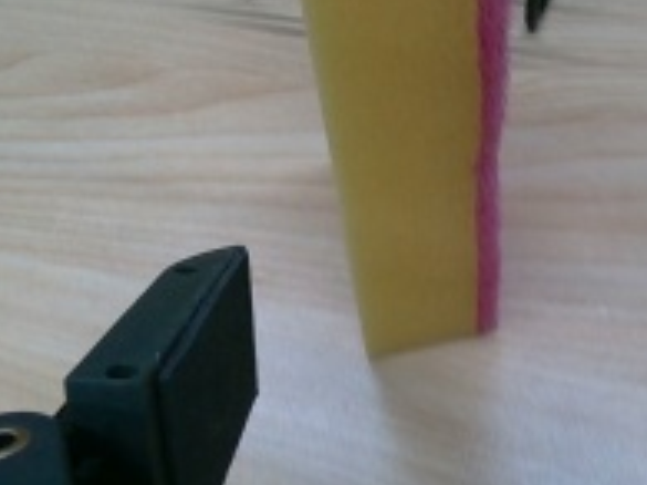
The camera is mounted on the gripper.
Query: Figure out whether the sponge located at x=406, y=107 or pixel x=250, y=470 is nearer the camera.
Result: the sponge located at x=406, y=107
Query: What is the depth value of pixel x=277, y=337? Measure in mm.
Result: 172 mm
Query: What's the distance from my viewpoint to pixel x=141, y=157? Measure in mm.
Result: 223 mm
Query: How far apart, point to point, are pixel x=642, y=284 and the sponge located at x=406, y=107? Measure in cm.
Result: 8.6 cm
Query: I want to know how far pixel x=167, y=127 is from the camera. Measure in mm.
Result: 231 mm
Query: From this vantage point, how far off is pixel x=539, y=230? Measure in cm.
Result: 17.9 cm
